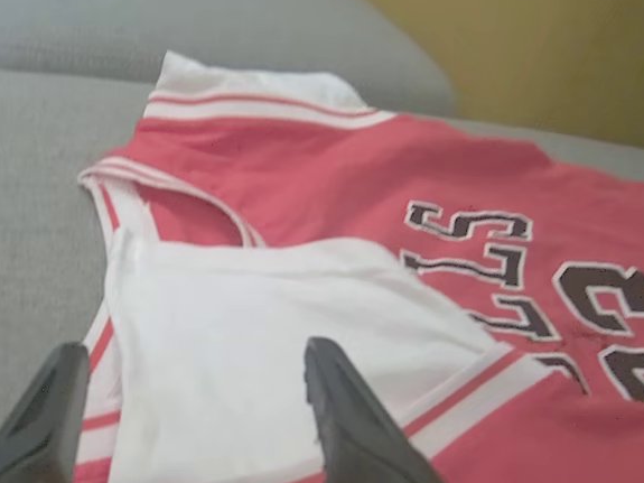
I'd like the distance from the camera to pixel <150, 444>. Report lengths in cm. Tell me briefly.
I'd estimate 13.7 centimeters.
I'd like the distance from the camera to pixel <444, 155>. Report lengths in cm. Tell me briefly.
I'd estimate 32.4 centimeters.
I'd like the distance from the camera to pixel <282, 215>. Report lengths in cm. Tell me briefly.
I'd estimate 25.2 centimeters.
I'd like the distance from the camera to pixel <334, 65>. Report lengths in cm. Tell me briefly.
I'd estimate 61.2 centimeters.
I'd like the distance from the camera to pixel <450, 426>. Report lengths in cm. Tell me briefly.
I'd estimate 17.6 centimeters.
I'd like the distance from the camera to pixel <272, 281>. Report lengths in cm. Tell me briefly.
I'd estimate 20.3 centimeters.
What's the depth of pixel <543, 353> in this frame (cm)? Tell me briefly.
Maybe 23.7 centimeters.
